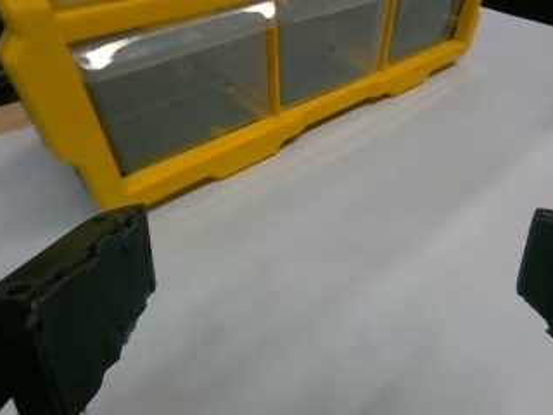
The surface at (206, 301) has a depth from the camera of 20.1 cm.
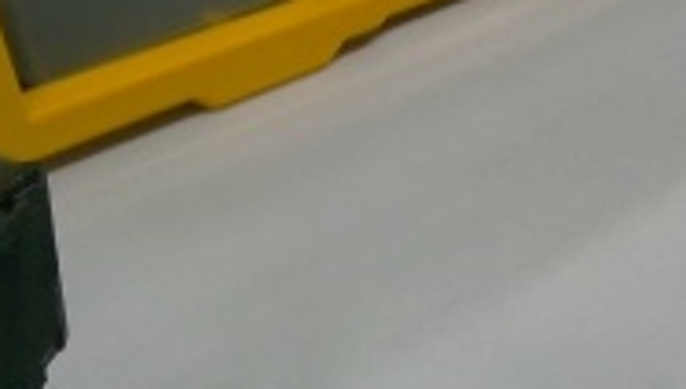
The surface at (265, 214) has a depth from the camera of 24.6 cm.
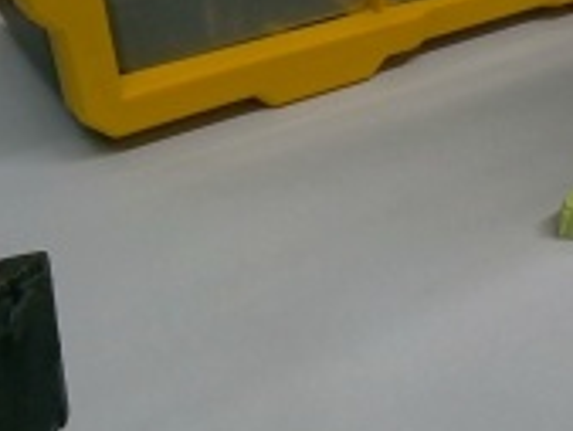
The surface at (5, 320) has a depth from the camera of 8.1 cm.
